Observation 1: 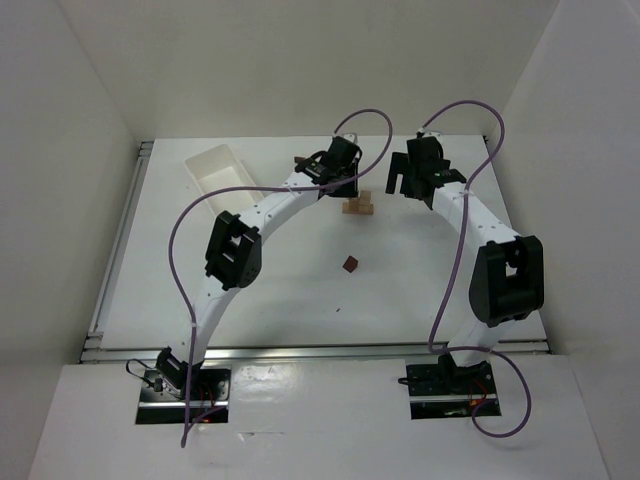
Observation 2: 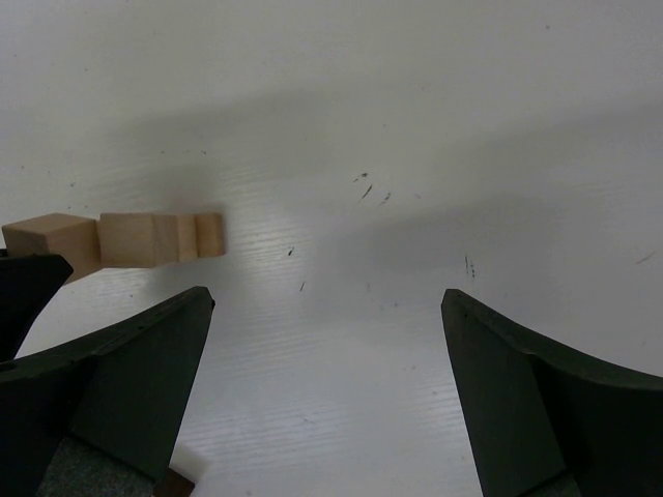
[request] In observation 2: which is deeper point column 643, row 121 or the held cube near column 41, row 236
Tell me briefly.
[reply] I'd go with point column 643, row 121.
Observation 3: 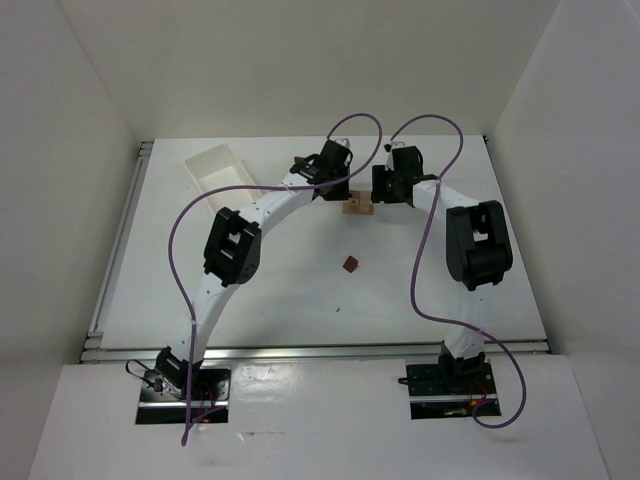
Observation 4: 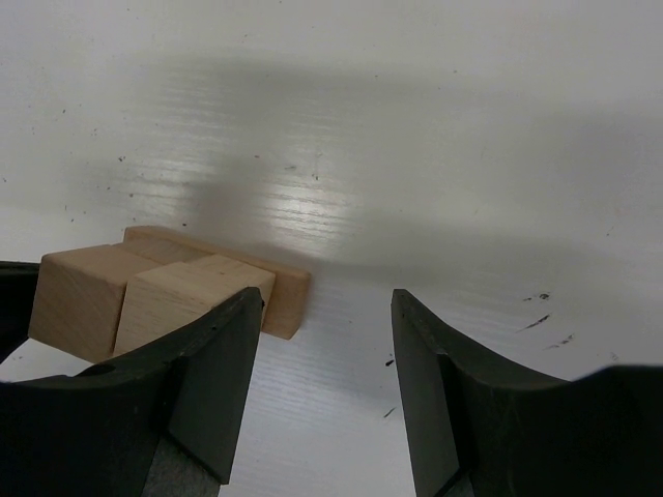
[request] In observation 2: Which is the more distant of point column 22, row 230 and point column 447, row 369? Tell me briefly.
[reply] Point column 447, row 369 is deeper.
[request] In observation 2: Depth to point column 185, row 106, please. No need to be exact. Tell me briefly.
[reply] Roughly 28 cm.
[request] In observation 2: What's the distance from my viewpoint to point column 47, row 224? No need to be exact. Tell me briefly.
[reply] 21 cm or so.
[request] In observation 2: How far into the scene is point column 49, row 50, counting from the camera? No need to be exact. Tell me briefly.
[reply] It's about 28 cm away.
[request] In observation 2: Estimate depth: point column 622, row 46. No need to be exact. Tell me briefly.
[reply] Point column 622, row 46 sits about 27 cm away.
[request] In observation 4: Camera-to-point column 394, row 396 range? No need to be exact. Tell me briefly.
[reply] Estimated at 19 cm.
